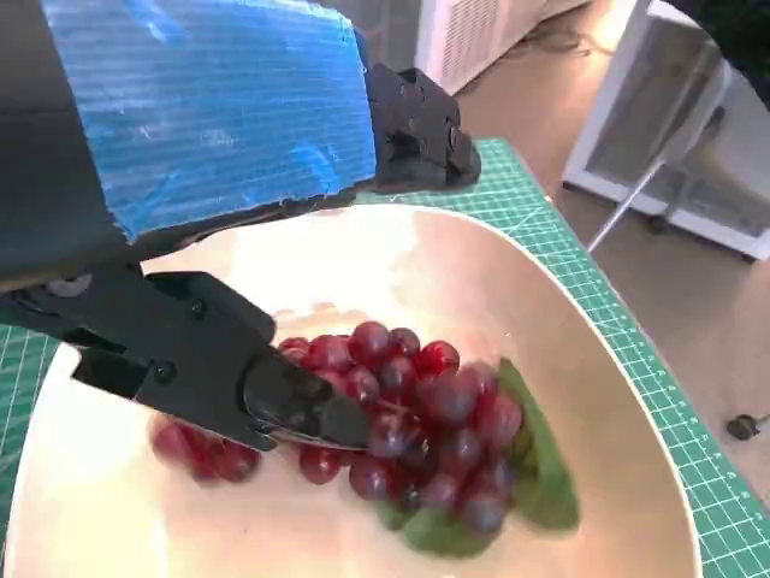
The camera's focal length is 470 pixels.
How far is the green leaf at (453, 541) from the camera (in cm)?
19.5
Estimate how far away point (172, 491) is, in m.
0.205
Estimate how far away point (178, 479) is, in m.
0.208
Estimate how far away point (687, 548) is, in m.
0.171
